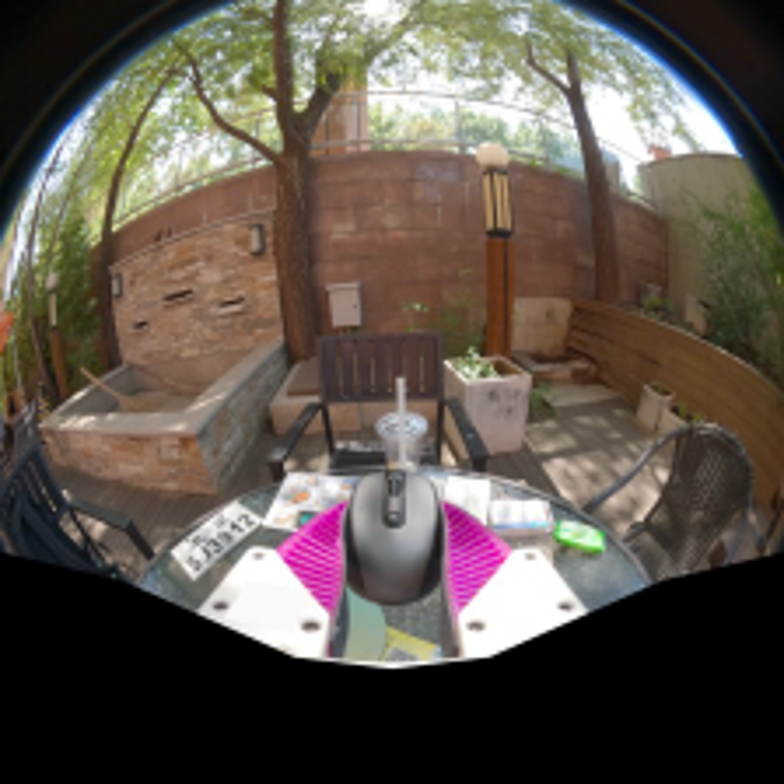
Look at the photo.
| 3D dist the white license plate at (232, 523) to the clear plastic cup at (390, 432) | 0.328 m |
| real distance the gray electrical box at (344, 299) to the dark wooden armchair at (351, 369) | 2.041 m |
